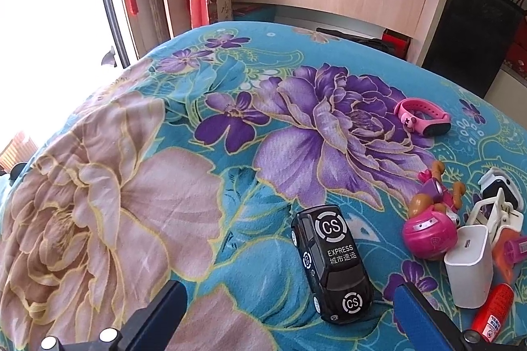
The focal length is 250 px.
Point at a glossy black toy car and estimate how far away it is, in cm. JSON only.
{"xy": [336, 275], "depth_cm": 12.4}
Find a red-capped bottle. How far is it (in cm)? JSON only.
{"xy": [489, 319], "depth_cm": 11.8}
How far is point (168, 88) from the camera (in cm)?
22.5
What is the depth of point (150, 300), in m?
0.130
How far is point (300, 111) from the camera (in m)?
0.220
